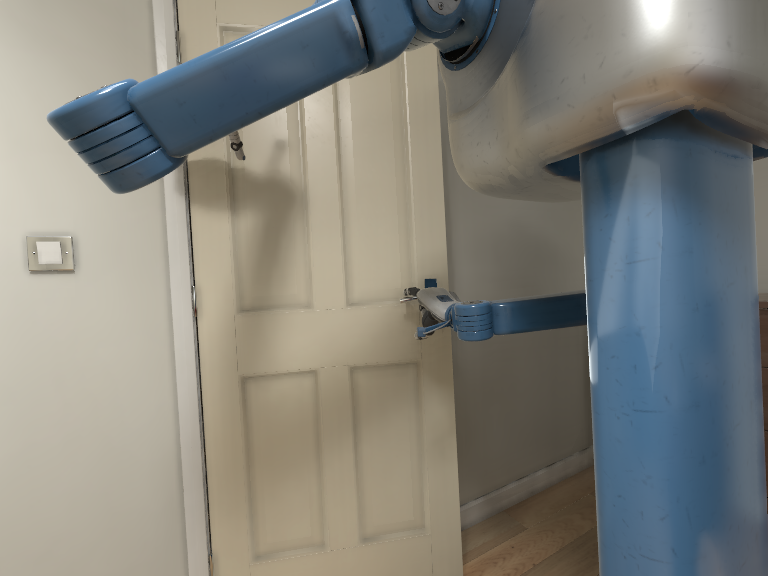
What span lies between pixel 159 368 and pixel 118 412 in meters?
0.142

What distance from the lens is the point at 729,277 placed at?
0.408m

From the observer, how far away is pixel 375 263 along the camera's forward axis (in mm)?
1100

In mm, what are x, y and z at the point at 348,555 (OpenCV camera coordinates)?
(-113, 849, 1090)

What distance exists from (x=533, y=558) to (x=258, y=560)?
1002 mm

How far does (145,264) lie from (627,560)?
3.835 feet

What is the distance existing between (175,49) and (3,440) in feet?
3.635

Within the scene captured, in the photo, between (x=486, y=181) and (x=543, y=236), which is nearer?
(x=486, y=181)

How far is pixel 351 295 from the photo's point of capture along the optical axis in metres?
1.096

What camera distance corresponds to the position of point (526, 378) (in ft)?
5.511

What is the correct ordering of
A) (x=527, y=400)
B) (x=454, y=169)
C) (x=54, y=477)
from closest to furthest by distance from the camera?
(x=54, y=477) → (x=454, y=169) → (x=527, y=400)

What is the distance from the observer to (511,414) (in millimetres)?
1628

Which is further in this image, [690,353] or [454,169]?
[454,169]

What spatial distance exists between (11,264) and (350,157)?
908 millimetres

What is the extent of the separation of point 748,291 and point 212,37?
1.354 metres

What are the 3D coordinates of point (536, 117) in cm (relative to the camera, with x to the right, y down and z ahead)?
(18.5, -20.7, 41.6)

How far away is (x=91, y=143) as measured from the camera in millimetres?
400

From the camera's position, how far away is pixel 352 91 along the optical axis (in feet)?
3.557

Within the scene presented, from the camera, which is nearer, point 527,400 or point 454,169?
point 454,169

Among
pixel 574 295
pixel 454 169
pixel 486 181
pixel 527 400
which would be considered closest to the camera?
pixel 486 181

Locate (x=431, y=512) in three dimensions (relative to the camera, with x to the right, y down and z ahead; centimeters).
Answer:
(15.6, 73.9, 113.1)

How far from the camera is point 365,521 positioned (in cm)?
110.7

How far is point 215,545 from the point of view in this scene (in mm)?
1029
